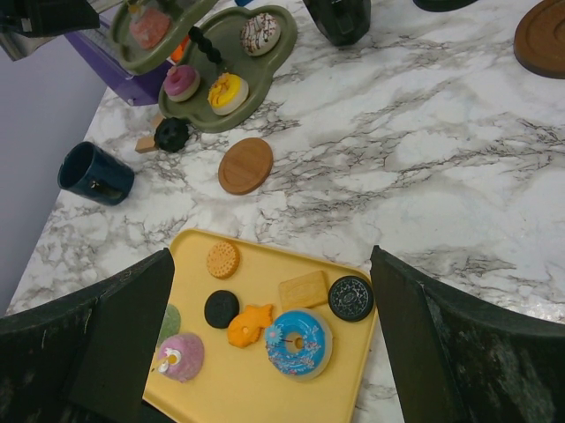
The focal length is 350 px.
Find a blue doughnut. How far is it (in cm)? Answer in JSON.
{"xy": [303, 323], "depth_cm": 34.3}
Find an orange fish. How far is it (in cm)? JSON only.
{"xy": [244, 330], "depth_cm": 38.9}
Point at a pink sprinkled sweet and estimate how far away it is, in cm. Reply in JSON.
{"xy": [183, 350], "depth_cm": 40.0}
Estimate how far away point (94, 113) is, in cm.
82.7
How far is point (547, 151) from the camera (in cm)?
32.8
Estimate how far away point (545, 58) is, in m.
0.352
